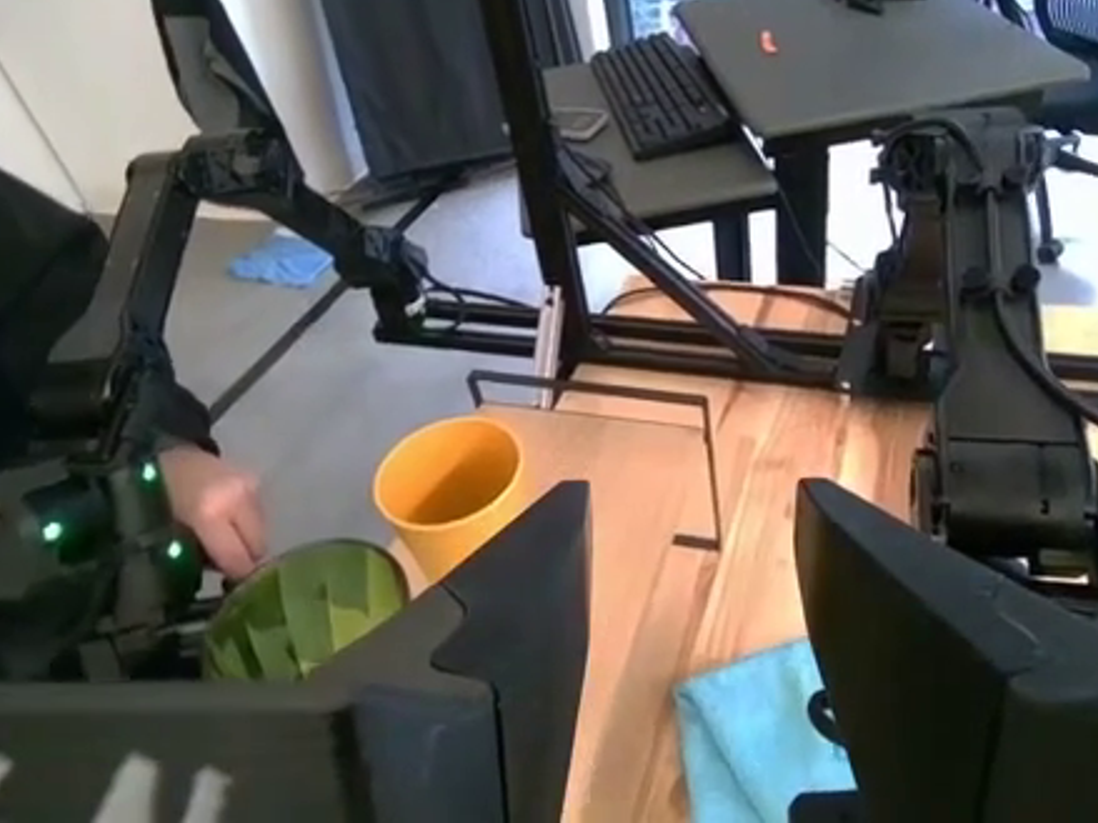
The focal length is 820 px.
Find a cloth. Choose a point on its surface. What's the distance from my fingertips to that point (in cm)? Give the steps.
Where the fingertips would meet: at (704, 517), depth ≈ 10.9 cm
Cloth: at (756, 756), depth ≈ 57.2 cm
Forward = object depth − fingertip depth = 57.2 − 10.9 = 46.3 cm
Right of the fingertips ≈ 8.2 cm
Down from the fingertips ≈ 24.8 cm
Distance = √(forward² + right² + down²) = √(46.3² + 8.2² + 24.8²) = 53.2 cm
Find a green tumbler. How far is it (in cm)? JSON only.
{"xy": [328, 589], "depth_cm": 38.4}
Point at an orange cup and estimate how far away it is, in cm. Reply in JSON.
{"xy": [446, 486], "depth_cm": 49.6}
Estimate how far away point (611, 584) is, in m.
0.540
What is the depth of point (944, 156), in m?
0.485
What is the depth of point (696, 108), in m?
1.268
